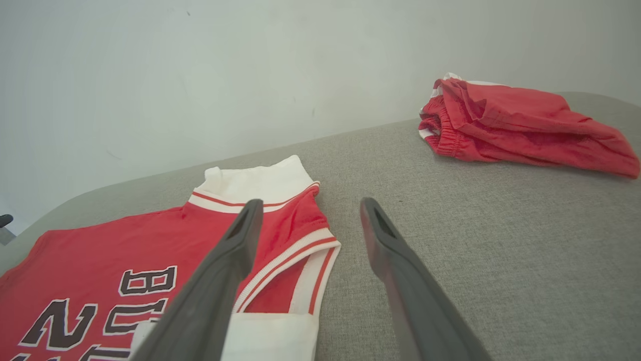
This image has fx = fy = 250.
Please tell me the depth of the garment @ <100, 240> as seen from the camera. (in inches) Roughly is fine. ~11 in
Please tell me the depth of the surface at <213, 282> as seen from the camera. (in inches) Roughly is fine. ~3 in
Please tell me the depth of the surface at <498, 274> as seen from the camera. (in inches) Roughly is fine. ~6 in
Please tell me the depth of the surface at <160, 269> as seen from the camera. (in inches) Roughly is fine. ~9 in
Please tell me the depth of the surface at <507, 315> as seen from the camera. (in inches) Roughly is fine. ~5 in
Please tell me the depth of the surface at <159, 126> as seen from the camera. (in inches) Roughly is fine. ~23 in
